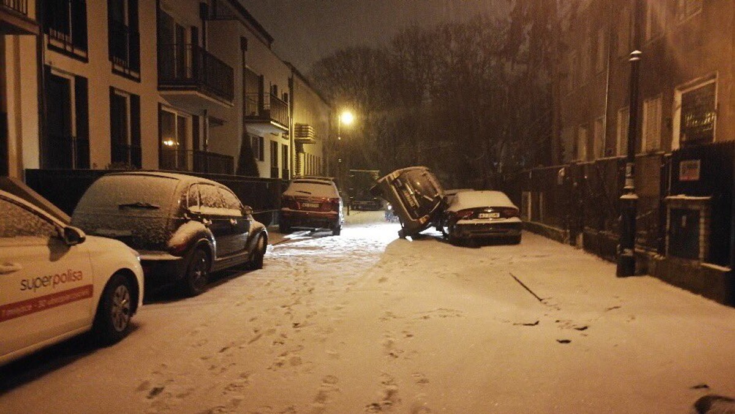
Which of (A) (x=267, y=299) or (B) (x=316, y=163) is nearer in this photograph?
(A) (x=267, y=299)

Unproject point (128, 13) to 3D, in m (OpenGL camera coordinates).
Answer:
(-7.06, 5.73, -16.92)

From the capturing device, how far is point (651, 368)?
5.18 meters

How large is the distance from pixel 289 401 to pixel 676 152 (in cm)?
709

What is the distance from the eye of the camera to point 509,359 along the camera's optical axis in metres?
5.50

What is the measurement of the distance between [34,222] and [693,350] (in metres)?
6.37

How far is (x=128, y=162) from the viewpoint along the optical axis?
1623 centimetres

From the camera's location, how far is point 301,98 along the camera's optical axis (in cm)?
4003

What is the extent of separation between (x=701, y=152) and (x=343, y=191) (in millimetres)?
43041

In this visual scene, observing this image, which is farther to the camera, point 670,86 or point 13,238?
point 670,86

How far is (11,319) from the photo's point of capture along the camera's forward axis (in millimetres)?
4508

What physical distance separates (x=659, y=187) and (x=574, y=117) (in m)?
14.4

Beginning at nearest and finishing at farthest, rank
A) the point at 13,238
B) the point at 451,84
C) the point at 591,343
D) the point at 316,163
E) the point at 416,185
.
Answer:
the point at 13,238 → the point at 591,343 → the point at 416,185 → the point at 451,84 → the point at 316,163

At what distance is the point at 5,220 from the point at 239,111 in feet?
68.6

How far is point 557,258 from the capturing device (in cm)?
1225

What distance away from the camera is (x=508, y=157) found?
37312mm

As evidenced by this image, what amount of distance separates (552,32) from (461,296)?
19424 mm

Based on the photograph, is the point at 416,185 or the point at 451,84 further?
the point at 451,84

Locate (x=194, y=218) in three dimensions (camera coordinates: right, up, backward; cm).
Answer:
(-257, -17, -851)

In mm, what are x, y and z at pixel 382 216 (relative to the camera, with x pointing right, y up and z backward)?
(898, -568, -34219)

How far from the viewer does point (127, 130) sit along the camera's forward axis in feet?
54.5

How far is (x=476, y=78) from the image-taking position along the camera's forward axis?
113 feet

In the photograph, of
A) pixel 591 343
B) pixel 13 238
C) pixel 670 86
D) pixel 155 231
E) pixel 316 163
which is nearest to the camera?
pixel 13 238
